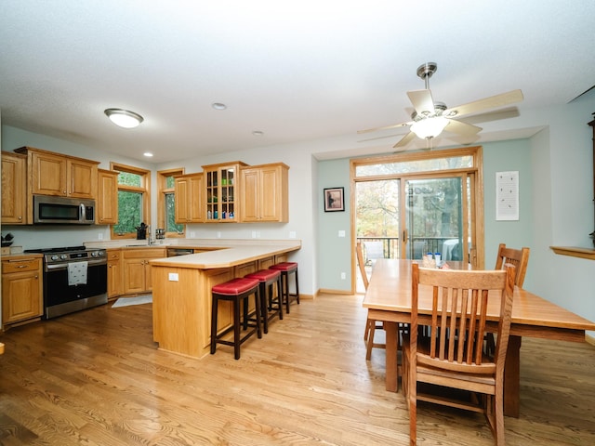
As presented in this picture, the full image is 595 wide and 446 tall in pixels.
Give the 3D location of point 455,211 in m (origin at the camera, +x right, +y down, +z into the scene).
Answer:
(2.56, -0.19, 3.80)

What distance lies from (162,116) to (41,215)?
7.61ft

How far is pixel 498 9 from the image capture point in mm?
1568

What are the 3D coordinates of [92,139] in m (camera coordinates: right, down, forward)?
(-3.43, -1.39, 3.92)

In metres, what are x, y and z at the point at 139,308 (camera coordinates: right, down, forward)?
(-2.47, 1.33, 3.68)

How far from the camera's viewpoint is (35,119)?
123 inches

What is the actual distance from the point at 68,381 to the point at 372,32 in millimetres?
3654

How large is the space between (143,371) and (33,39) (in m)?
2.77

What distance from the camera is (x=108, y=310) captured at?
3582 mm

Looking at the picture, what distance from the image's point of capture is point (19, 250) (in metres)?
3.39

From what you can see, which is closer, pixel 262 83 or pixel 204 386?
pixel 204 386

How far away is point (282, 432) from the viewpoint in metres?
1.42

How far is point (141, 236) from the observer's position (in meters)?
4.84

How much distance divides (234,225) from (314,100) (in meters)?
2.88

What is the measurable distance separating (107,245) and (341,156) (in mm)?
4690

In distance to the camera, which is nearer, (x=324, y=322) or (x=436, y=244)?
(x=324, y=322)

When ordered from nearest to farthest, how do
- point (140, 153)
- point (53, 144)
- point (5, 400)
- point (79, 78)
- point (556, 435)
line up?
point (556, 435)
point (5, 400)
point (79, 78)
point (53, 144)
point (140, 153)

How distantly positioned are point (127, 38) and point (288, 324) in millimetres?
3184

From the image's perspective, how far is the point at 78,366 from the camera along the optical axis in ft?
6.97

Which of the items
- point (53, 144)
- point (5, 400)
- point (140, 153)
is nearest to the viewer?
point (5, 400)

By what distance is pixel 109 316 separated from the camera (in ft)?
11.0

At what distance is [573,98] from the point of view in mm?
2732
